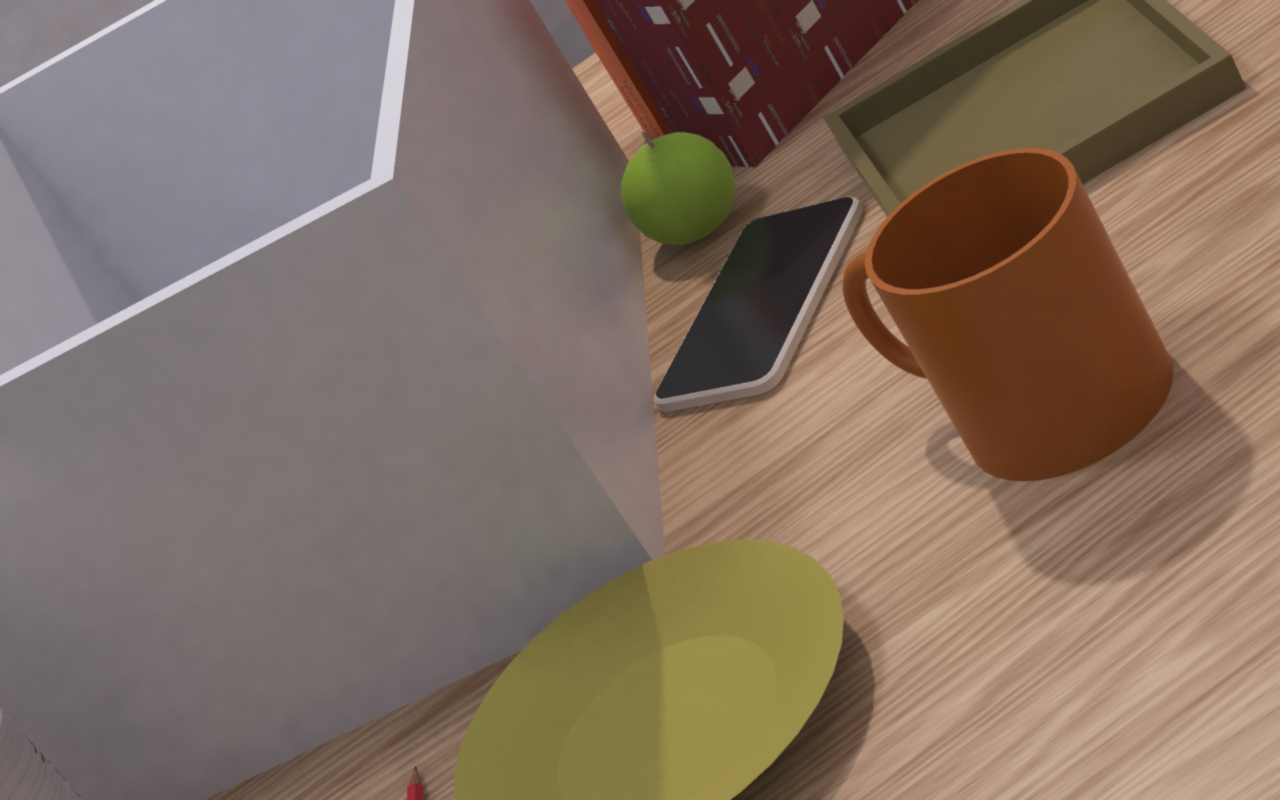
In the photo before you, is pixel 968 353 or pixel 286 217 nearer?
pixel 968 353

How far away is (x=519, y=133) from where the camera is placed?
3.752ft

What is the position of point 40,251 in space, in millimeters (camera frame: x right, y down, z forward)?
(-325, -81, 1299)

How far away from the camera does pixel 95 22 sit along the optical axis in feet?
5.08

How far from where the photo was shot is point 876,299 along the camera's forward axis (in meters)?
1.11

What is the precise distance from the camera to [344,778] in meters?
1.03

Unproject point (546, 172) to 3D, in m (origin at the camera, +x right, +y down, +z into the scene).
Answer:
(-0.045, -0.110, 1.158)

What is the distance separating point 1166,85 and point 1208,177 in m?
0.06

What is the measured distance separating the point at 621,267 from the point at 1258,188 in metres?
0.34

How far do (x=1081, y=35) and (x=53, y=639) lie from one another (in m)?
0.58

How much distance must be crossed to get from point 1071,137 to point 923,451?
0.22 metres

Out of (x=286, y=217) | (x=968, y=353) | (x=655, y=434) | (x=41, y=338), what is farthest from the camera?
(x=286, y=217)

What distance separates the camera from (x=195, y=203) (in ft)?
4.43

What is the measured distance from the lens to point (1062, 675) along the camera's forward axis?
0.85m

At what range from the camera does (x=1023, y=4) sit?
1.23m

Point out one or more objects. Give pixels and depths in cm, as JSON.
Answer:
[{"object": "mug", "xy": [1021, 326], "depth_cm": 90.0}, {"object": "tray", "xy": [1037, 92], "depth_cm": 118.6}]

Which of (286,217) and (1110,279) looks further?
(286,217)

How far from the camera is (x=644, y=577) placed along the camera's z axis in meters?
1.00
